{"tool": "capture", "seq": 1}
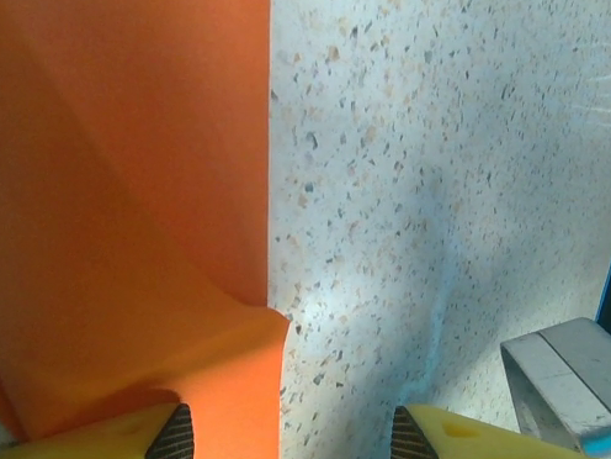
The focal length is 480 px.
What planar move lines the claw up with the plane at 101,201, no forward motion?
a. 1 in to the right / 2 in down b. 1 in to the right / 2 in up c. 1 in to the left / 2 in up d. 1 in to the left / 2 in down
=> c
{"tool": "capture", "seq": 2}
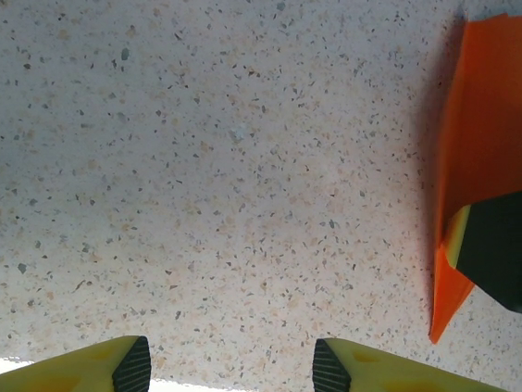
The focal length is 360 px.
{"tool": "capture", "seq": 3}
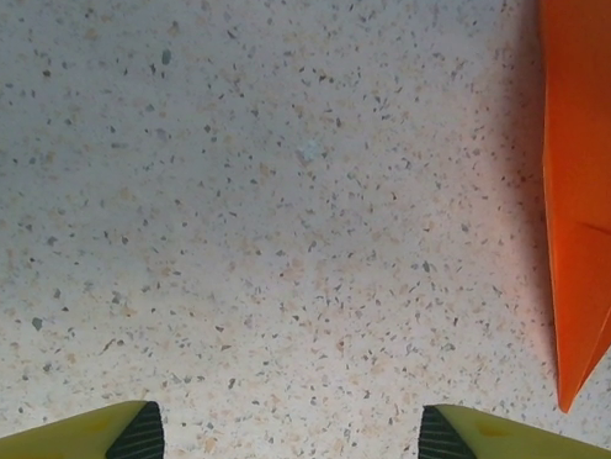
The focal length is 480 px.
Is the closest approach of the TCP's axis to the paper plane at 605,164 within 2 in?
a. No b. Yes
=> a
